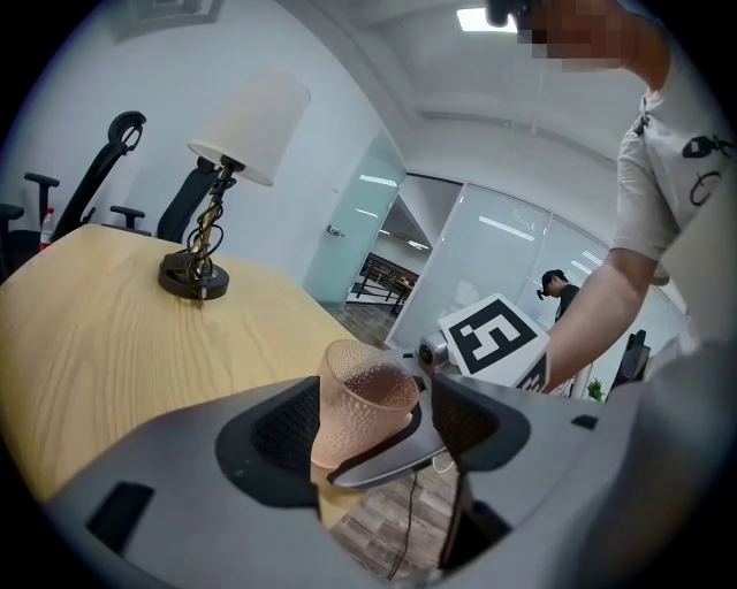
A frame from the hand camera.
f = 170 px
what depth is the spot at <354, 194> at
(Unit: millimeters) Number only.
1851
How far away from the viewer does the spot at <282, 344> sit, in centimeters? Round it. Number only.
24
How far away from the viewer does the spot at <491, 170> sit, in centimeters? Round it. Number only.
166
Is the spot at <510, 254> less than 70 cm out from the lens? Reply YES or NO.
NO
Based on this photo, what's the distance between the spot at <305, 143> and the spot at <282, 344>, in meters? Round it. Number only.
1.72
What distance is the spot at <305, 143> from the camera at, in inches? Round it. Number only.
46
